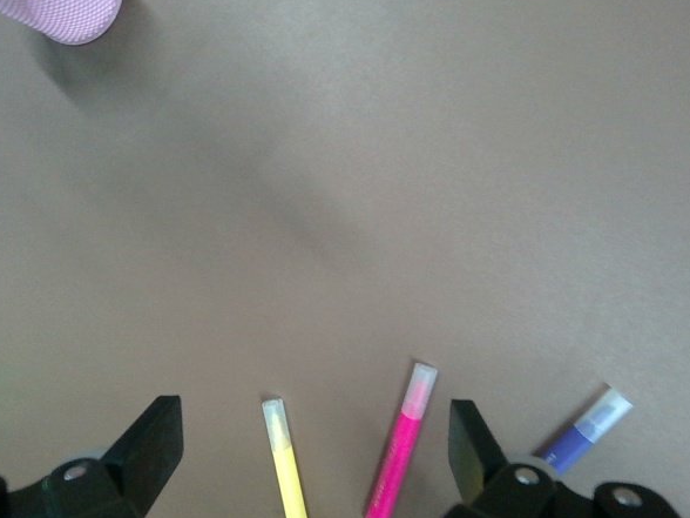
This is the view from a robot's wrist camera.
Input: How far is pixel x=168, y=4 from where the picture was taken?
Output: 31.8 cm
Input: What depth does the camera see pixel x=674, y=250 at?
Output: 27.9 cm
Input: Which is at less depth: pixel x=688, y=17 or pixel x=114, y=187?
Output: pixel x=688, y=17
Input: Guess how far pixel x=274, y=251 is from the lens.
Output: 32.6 cm
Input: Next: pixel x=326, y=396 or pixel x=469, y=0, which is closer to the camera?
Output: pixel x=469, y=0
